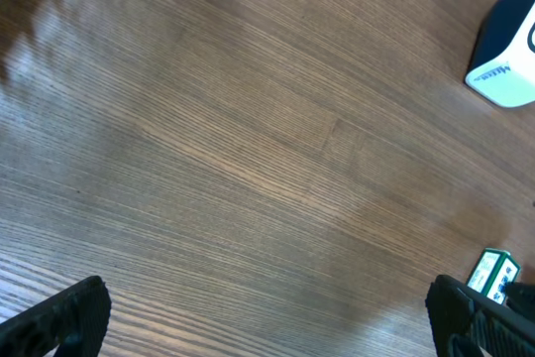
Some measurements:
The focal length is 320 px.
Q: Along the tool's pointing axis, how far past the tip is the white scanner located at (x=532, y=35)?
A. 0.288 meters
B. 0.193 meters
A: A.
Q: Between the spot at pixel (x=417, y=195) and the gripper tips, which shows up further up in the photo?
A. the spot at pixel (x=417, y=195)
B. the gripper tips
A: A.
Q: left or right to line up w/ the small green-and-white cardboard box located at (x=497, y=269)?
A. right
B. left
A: A.
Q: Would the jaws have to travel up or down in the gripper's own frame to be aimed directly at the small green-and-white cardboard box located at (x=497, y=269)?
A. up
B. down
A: B.
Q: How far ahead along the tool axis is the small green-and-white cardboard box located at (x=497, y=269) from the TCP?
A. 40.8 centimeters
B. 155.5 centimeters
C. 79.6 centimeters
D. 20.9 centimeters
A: D.
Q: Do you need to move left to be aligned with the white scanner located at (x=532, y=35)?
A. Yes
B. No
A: B.
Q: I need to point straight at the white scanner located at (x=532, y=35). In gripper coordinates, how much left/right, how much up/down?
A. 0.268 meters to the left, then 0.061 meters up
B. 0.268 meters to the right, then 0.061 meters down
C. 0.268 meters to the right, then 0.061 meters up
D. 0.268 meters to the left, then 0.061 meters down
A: C.
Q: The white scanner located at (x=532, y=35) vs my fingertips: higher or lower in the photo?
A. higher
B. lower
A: A.
